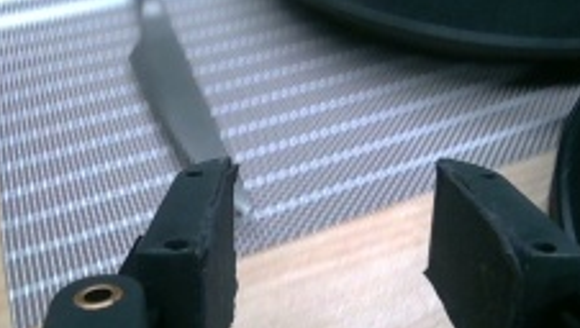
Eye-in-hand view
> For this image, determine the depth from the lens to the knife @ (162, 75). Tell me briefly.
Measured from the camera, the knife @ (162, 75) is 20.6 centimeters away.
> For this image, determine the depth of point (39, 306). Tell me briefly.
Measured from the camera, point (39, 306) is 14.5 centimeters away.
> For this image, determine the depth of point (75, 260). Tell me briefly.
Measured from the camera, point (75, 260) is 15.5 centimeters away.
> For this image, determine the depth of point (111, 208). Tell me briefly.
Measured from the camera, point (111, 208) is 16.8 centimeters away.
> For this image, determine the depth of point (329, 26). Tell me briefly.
Measured from the camera, point (329, 26) is 24.3 centimeters away.
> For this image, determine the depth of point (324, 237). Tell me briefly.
Measured from the camera, point (324, 237) is 16.4 centimeters away.
